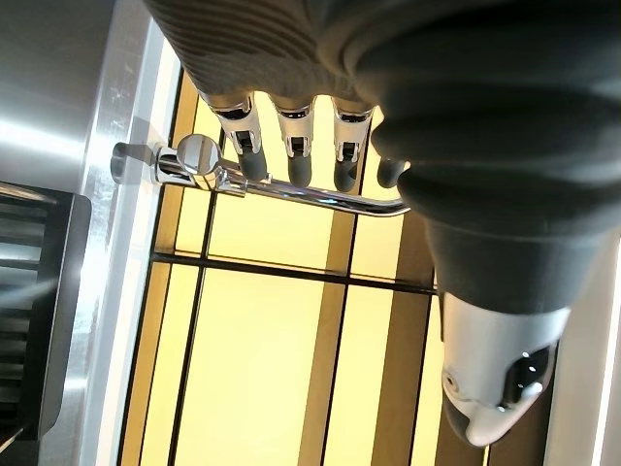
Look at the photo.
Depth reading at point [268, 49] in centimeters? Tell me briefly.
The camera sees point [268, 49] at a depth of 7.1 cm.
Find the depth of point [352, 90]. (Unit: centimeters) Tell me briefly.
The camera is separated from point [352, 90] by 8.9 cm.
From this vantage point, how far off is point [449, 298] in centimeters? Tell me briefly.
The depth of point [449, 298] is 7.6 cm.
